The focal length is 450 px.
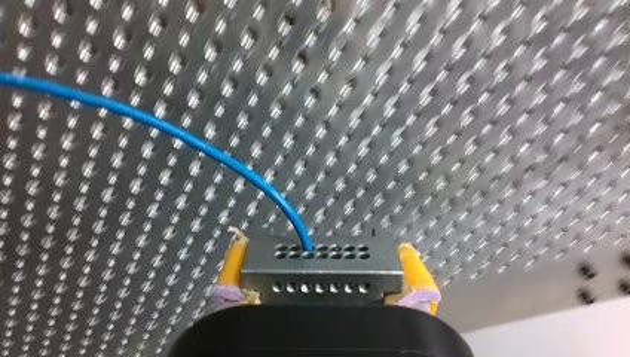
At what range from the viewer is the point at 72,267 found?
1.036 feet

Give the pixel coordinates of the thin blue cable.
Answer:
(186, 137)

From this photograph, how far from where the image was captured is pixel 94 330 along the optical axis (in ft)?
1.176

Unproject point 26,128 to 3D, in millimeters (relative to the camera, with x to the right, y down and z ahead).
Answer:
(-163, -35, 252)

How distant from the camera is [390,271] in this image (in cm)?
11.1

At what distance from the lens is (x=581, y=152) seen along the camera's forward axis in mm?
271

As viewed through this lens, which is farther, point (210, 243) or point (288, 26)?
point (210, 243)

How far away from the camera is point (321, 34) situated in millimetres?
226

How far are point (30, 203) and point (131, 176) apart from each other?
0.073m

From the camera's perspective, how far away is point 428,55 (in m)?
0.233

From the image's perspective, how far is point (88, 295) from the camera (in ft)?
1.094

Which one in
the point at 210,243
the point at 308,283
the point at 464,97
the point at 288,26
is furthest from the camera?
the point at 210,243

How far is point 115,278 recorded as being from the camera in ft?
1.064

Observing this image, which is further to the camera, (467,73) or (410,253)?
(467,73)

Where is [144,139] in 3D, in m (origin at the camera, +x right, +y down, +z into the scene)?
(-0.099, -0.030, 0.258)

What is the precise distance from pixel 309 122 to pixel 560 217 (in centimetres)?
18.3

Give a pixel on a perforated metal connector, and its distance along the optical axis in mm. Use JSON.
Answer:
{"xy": [320, 258], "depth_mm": 118}

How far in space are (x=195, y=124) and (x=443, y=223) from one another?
6.80 inches

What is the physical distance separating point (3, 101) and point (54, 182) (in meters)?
0.054
